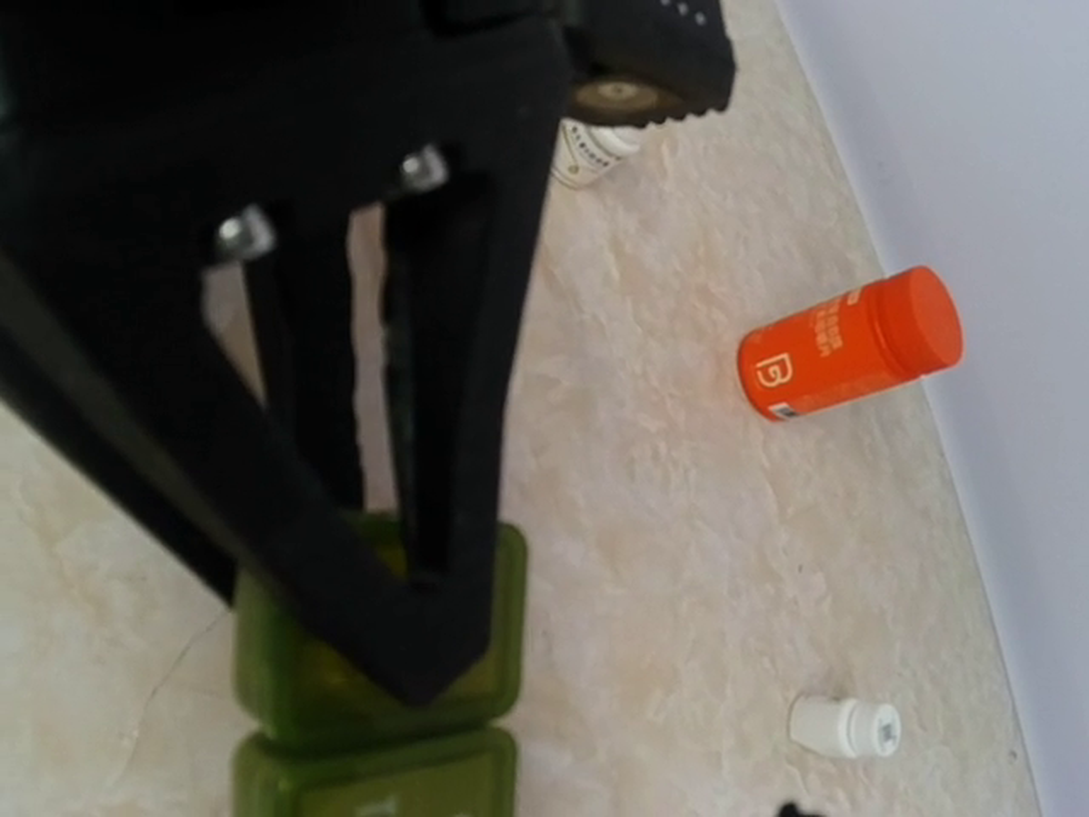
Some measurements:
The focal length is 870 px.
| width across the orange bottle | 5.0 cm. |
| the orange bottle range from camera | 38.5 cm. |
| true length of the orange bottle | 11.6 cm. |
